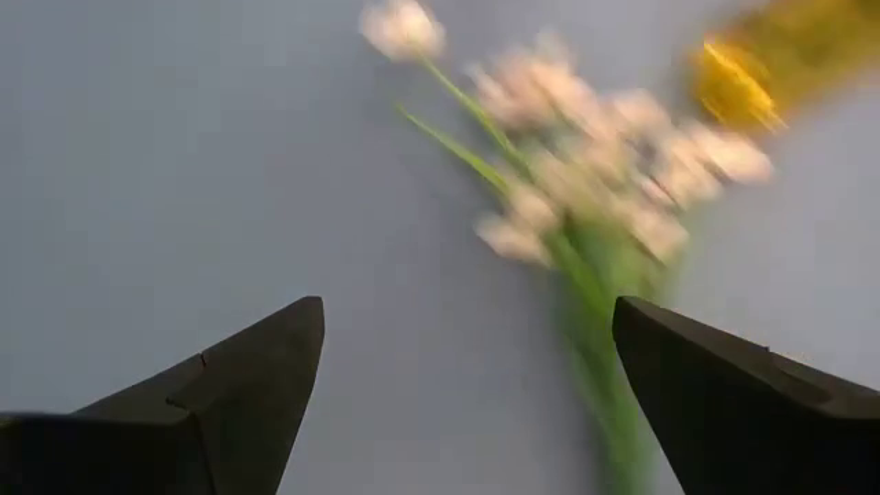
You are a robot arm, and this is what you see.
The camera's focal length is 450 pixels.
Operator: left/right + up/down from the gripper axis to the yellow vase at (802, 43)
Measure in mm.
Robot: right 157 mm and up 70 mm
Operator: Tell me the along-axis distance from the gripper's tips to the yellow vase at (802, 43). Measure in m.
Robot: approx. 0.127 m
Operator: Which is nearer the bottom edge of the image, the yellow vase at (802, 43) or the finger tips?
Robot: the finger tips
